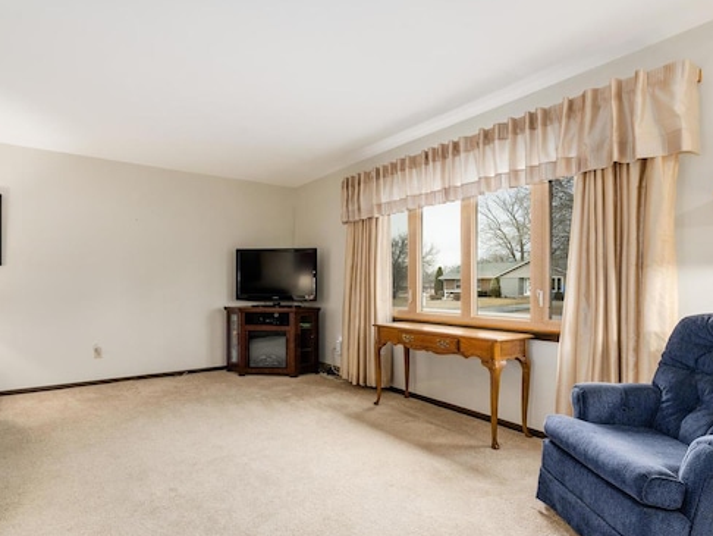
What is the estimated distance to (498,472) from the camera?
8.24ft

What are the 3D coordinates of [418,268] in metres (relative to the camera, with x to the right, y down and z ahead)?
(0.59, 0.01, 4.21)

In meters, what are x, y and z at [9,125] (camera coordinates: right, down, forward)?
(-3.00, -1.22, 3.55)

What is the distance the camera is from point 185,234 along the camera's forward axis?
5063 millimetres

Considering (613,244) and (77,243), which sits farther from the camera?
(77,243)

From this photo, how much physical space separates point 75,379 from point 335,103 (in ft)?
12.4

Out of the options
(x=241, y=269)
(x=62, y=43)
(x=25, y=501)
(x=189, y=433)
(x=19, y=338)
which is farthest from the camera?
(x=241, y=269)

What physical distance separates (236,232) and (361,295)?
2.02 meters

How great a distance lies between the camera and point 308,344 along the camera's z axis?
520 cm

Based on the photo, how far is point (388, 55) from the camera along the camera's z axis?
2.70 m

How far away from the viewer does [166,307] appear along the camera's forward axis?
4883 millimetres

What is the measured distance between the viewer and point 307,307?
17.3 ft

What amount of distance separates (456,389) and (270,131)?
111 inches

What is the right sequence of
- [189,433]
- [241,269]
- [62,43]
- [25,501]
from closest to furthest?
[25,501] < [62,43] < [189,433] < [241,269]

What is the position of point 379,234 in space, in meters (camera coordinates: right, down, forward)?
(0.21, -0.33, 4.39)

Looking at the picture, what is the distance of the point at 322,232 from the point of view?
5437 millimetres

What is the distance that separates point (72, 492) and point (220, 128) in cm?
297

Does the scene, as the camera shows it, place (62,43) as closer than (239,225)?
Yes

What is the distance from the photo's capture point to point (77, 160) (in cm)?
435

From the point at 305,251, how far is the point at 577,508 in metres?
3.95

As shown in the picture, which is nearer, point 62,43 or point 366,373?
point 62,43

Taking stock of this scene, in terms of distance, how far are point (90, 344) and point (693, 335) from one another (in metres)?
4.99

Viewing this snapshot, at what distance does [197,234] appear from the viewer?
5.15m
